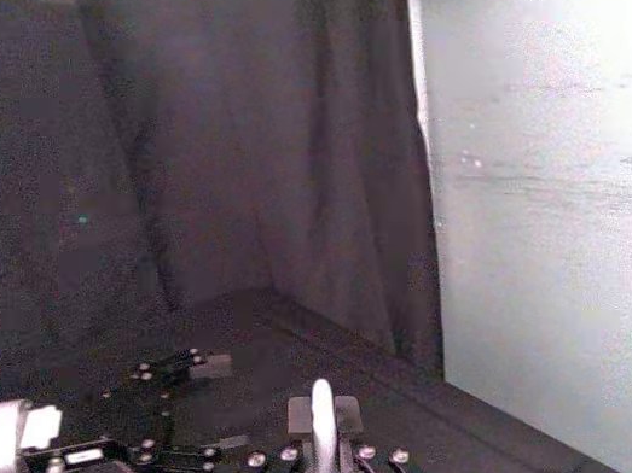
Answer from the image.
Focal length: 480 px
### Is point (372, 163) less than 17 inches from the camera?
Nope

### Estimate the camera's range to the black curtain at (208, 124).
Roughly 30.1 inches

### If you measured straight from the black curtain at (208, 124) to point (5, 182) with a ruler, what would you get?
Roughly 12.2 inches

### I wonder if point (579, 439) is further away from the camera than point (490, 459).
Yep

